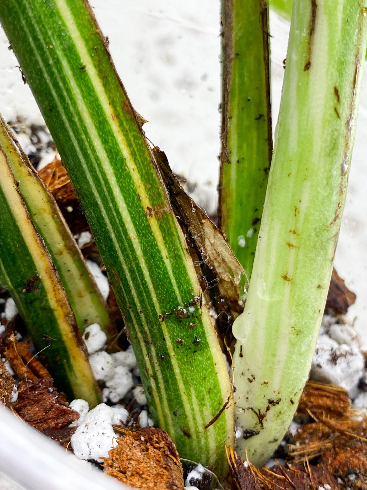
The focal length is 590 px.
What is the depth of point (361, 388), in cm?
12.6
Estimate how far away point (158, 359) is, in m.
0.098
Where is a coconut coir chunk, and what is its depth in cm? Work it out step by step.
Location: (43, 405)
Edges: (17, 389), (70, 423)
Size in the image = √((70 - 17)² + (423 - 389)²) = 63 px
Real size ≈ 1.0 cm
Distance from the camera = focal length × real size / size in the image = 590 × 1.0 / 63 = 9.4 cm
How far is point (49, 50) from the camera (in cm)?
8.5
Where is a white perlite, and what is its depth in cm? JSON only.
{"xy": [95, 434], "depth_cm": 9.7}
